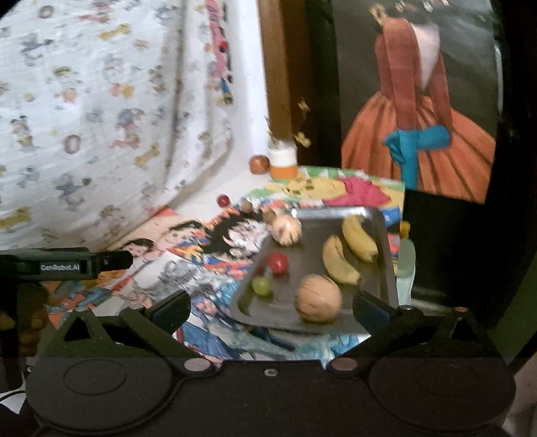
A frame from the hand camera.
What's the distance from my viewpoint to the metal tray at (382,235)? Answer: The camera is separated from the metal tray at (382,235) by 0.382 m.
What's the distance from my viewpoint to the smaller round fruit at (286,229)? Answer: The camera is separated from the smaller round fruit at (286,229) by 0.405 m.
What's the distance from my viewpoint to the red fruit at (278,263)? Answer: The camera is separated from the red fruit at (278,263) by 0.357 m.
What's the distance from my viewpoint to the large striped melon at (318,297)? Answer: The camera is separated from the large striped melon at (318,297) by 0.255 m.
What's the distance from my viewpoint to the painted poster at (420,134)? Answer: The camera is separated from the painted poster at (420,134) by 0.713 m.
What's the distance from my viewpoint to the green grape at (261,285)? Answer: The camera is separated from the green grape at (261,285) by 0.321 m.
